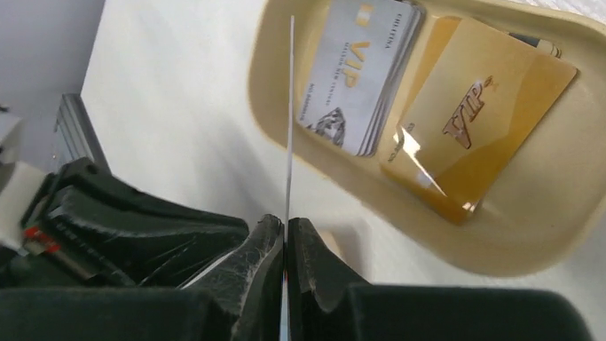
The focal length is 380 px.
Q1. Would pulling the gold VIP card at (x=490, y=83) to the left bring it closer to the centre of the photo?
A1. yes

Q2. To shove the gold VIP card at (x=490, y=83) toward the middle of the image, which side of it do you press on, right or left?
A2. right

